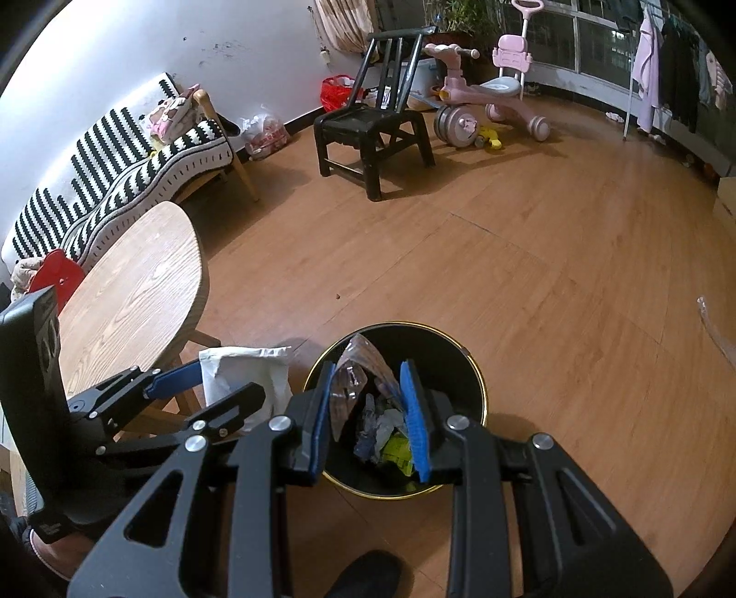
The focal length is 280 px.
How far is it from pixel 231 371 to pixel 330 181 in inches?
47.92

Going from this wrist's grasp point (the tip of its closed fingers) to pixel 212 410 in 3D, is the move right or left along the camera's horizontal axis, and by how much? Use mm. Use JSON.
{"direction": "left", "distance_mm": 85}

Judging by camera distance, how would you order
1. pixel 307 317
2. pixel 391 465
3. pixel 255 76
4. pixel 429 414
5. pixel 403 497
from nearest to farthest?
pixel 429 414 < pixel 403 497 < pixel 391 465 < pixel 307 317 < pixel 255 76

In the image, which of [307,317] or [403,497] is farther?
[307,317]

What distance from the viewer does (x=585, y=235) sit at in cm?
74.1

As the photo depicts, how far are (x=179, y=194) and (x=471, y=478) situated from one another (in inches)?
51.47

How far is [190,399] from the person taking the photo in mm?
456

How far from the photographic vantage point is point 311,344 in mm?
726

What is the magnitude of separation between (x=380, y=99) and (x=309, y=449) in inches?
51.84

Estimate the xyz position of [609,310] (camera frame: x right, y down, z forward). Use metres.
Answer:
(0.673, 0.027, 0.578)

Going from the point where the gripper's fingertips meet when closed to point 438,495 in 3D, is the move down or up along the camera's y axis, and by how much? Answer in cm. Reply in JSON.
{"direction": "down", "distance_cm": 35.2}

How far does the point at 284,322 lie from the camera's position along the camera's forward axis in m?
0.79

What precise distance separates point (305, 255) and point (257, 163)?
1.19m

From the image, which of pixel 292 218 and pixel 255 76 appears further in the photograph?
pixel 255 76

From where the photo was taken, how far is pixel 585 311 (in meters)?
0.60

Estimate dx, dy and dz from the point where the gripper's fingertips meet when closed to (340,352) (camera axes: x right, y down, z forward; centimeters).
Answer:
(-4.3, 4.0, 28.2)

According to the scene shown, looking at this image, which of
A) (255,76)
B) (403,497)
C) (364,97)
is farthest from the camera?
(364,97)

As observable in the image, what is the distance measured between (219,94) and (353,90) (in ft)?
3.44

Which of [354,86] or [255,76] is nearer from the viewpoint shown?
[354,86]

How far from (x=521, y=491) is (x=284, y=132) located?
216.3 cm

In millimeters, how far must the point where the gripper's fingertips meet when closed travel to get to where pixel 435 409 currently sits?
48

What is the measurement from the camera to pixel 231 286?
93.9 cm

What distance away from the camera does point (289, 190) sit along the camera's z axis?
126.1cm

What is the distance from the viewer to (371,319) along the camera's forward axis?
0.73 m

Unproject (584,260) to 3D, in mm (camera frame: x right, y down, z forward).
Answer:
(674, -125, 687)

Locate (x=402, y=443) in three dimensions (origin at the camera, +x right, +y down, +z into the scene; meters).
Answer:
(0.061, 0.263, 0.471)

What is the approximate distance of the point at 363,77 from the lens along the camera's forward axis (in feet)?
3.28
